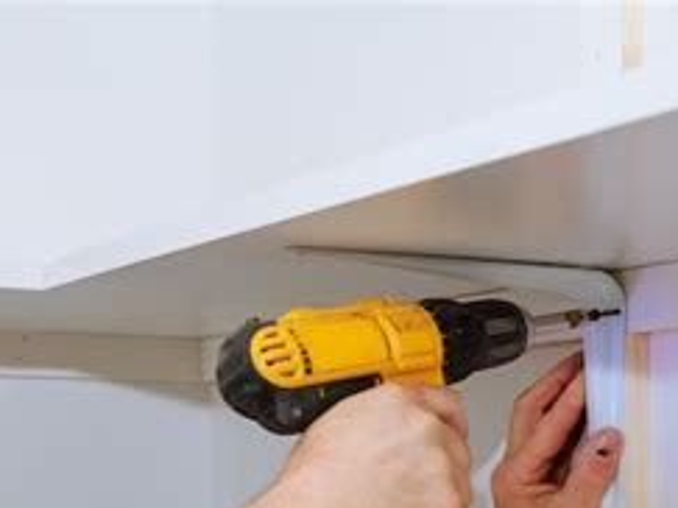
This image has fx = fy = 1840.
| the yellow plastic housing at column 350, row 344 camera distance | 879mm. |
